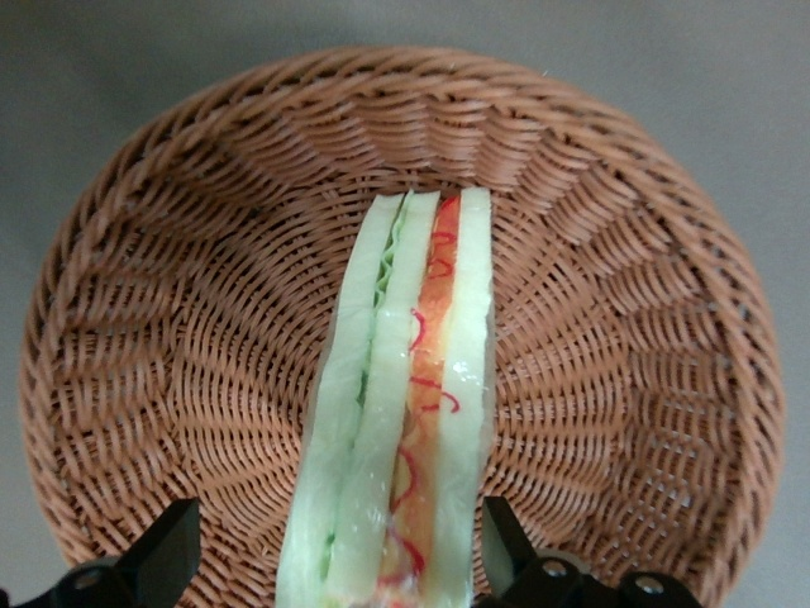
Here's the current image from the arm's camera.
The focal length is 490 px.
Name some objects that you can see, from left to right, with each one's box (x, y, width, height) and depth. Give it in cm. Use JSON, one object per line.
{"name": "brown wicker basket", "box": [20, 48, 763, 559], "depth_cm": 22.7}
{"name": "wrapped sandwich", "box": [276, 189, 218, 419], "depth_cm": 13.5}

